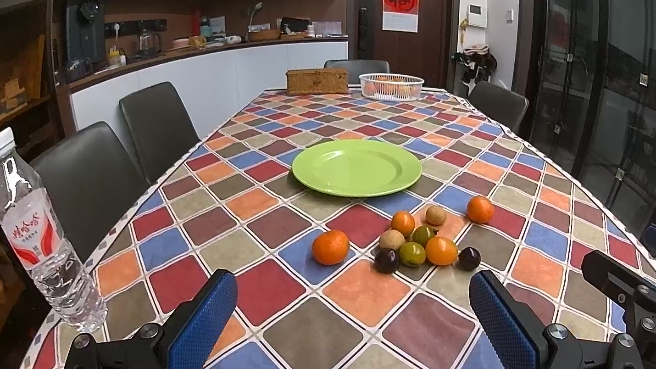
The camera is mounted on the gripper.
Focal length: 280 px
> Answer farther or closer: relative to the camera, which way must the woven box seen at (309, 81) move to reach the orange fruit seen at (329, 249)?
Closer.
> The white basket seen at (385, 87) remains still. In the picture, must the green plate seen at (350, 166) travel down or up to get to it?
Up.
> Can you tell me if the orange fruit seen at (329, 249) is right or left of the dark round fruit seen at (469, 257) in this shot?
Left.
> If the robot picked up the green plate seen at (350, 166) and carried it over to the woven box seen at (309, 81), would it move up or down in the image?
Up.
> With respect to the picture, does the dark round fruit seen at (469, 257) head down or up to reach the woven box seen at (309, 81)?
Up.
> in the frame, does the dark round fruit seen at (469, 257) sit left or right of the green plate seen at (350, 166)?
Right.
